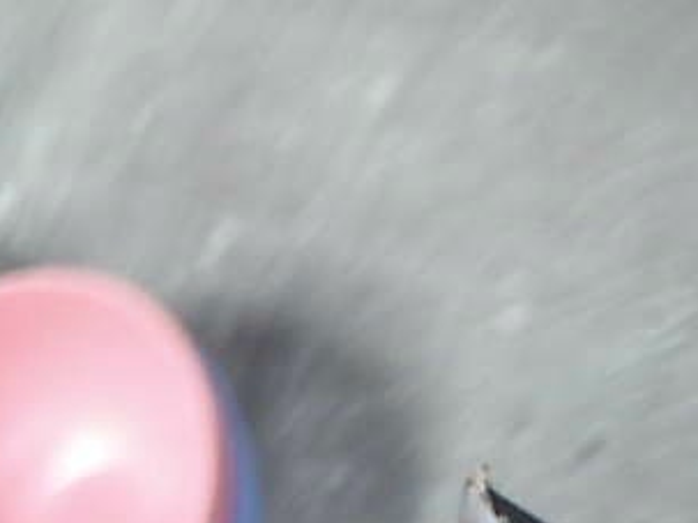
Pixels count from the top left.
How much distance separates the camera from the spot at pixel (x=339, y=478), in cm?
About 36.4 cm.
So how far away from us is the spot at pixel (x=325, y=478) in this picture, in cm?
About 36.6 cm.
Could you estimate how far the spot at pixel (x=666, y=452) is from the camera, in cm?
About 34.1 cm.
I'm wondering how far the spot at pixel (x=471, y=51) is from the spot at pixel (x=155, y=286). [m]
About 0.163 m.
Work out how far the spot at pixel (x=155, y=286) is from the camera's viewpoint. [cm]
About 42.8 cm.
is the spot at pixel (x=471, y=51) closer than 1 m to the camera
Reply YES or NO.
YES.
